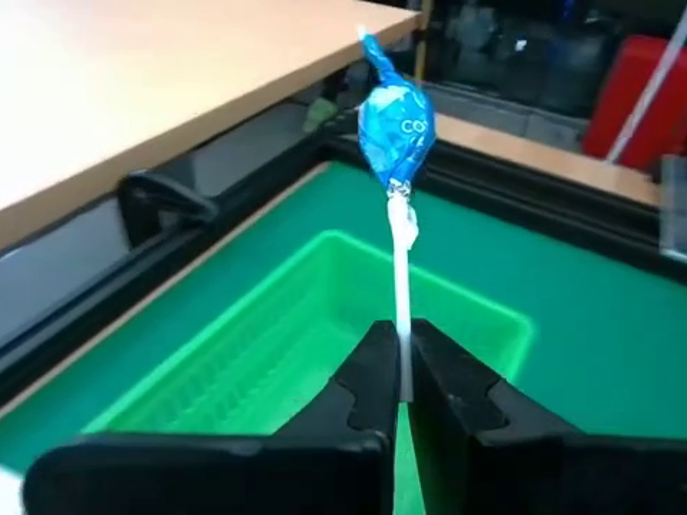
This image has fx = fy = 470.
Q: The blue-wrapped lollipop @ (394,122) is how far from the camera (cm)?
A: 10.6
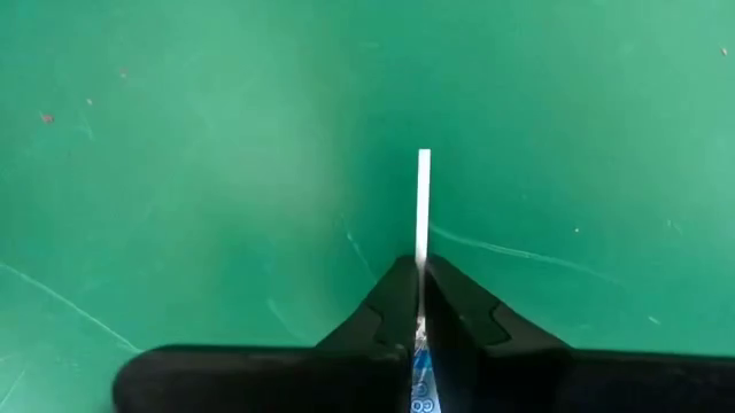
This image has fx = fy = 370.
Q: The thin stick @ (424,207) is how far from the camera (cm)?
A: 10.7
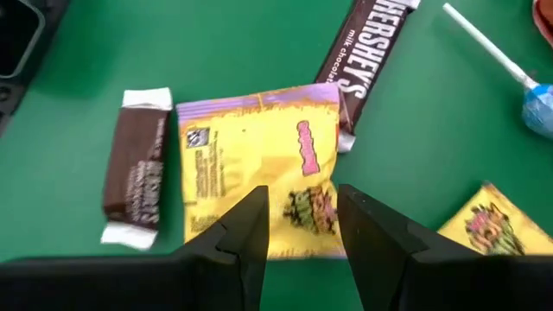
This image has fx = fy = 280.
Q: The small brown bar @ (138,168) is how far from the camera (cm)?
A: 13.3
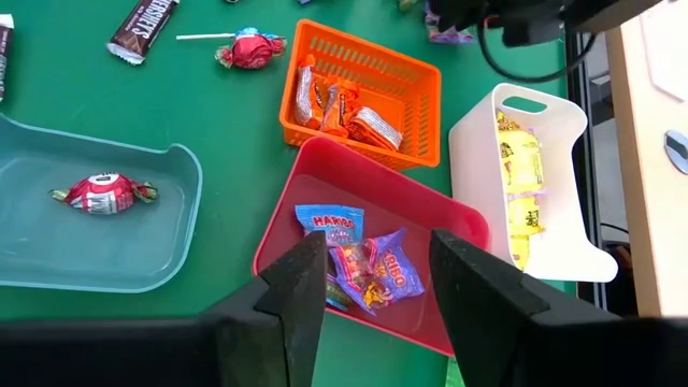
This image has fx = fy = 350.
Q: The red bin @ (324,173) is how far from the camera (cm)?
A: 32.7
